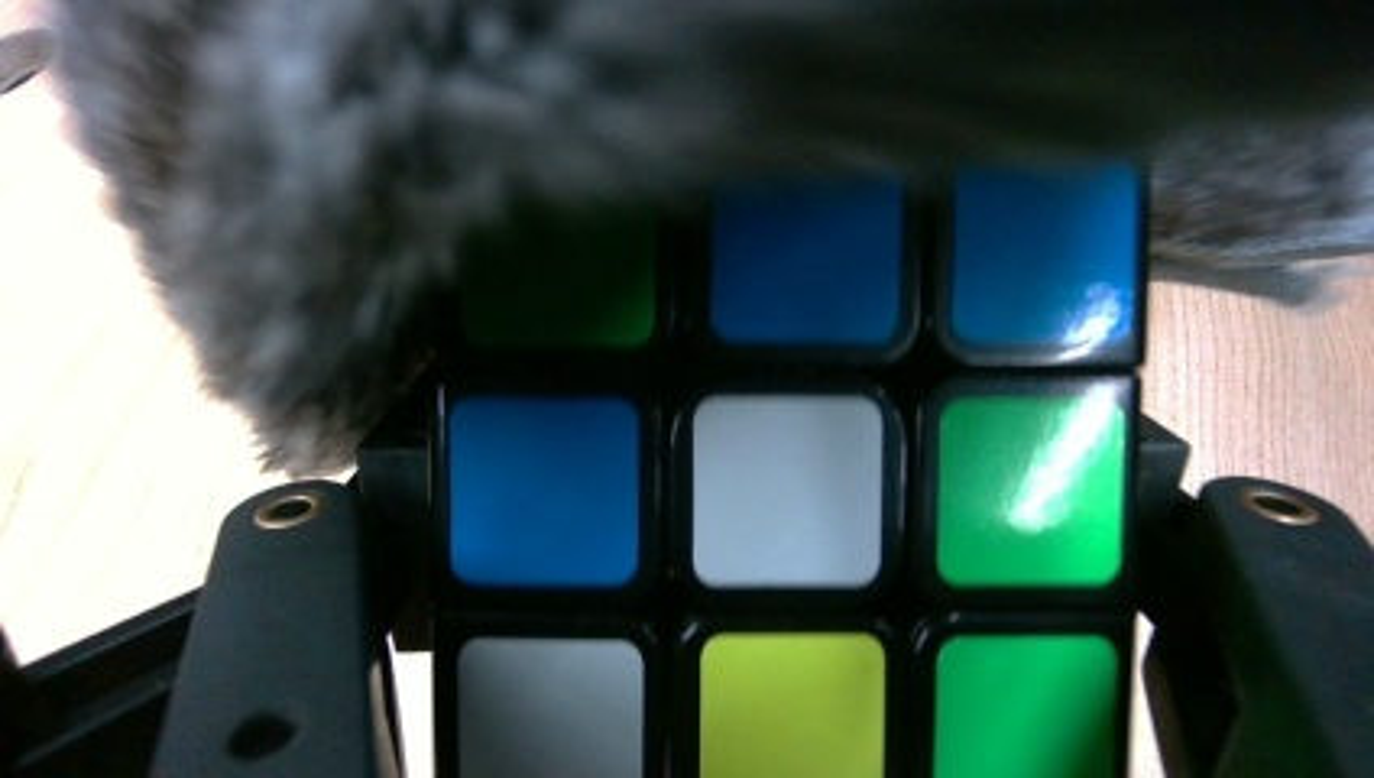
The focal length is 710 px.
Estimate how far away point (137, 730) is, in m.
0.064
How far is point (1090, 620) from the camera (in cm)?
6.7
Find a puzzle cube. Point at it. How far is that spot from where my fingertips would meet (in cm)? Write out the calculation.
Where the fingertips would meet: at (749, 401), depth ≈ 11.2 cm
Puzzle cube: at (789, 487), depth ≈ 6.7 cm
Forward = object depth - fingertip depth = 6.7 - 11.2 = -4.5 cm
Right of the fingertips ≈ 0.0 cm
Down from the fingertips ≈ 0.7 cm
Straight-line distance = √(forward² + right² + down²) = √((-4.5)² + 0.0² + 0.7²) = 4.6 cm
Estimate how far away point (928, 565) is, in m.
0.068
